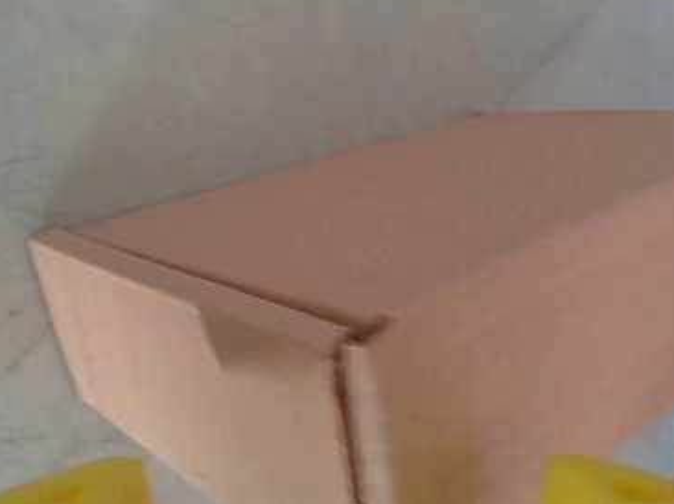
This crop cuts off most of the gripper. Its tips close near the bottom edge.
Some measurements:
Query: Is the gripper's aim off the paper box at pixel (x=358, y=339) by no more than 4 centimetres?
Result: yes
